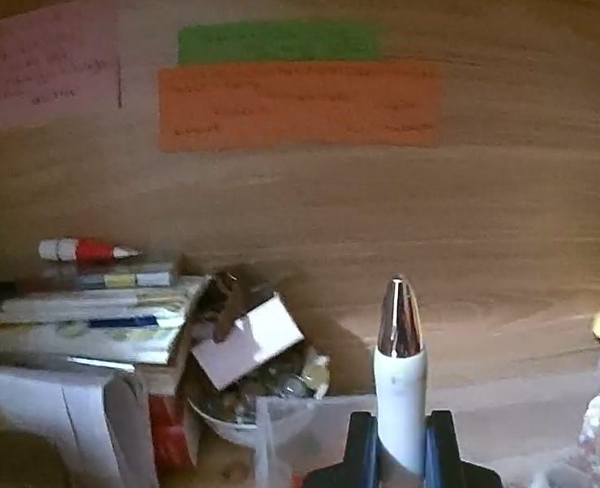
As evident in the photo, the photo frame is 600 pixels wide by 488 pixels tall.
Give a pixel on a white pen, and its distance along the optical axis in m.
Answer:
[400, 393], 0.096 m

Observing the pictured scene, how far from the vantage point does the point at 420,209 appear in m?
0.389

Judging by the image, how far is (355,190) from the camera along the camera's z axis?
38.1 cm

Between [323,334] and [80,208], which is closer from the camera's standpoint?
[80,208]

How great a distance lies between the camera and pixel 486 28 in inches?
13.27

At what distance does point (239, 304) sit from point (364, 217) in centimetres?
12.3

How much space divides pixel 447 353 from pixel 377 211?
6.20 inches

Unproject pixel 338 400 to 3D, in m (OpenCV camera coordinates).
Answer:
(0.023, 0.100, 0.308)

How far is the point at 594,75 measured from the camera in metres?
0.349

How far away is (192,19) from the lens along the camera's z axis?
326 millimetres

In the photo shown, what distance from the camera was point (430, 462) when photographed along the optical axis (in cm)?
9.5

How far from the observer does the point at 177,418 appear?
0.324 metres

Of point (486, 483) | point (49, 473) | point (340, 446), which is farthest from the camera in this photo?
point (340, 446)

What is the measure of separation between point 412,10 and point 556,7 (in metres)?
0.121

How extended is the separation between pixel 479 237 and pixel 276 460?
0.246 metres

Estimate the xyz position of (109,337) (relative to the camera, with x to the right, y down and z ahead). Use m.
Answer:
(-0.114, 0.051, 0.275)

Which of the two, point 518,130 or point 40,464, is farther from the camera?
point 518,130

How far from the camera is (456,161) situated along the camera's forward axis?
376 mm
